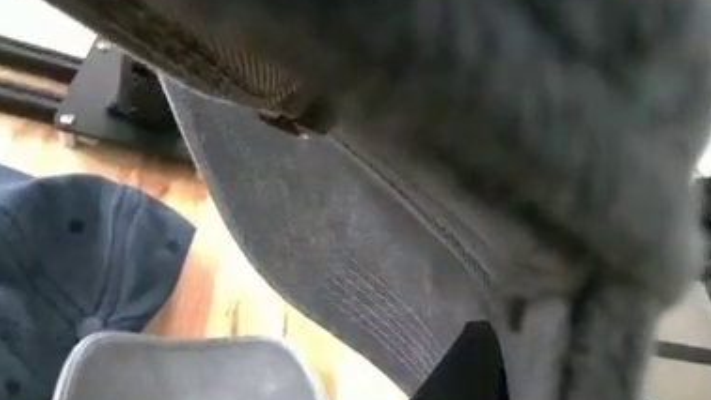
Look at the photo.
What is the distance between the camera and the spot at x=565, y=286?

0.062 m

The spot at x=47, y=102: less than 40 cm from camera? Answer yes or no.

No

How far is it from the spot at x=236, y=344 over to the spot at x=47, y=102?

0.268 m

